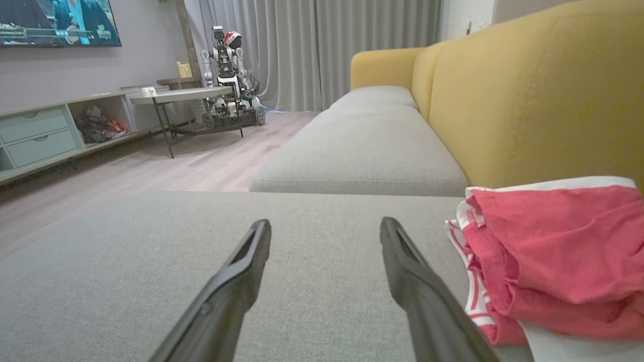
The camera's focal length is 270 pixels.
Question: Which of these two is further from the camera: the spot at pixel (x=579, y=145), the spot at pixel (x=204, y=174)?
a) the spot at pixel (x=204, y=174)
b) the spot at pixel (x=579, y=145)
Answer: a

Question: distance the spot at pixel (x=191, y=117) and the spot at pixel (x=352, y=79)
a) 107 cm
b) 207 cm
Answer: b

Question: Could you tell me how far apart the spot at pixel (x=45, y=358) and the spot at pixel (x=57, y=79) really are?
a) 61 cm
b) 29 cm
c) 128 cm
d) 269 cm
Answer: d

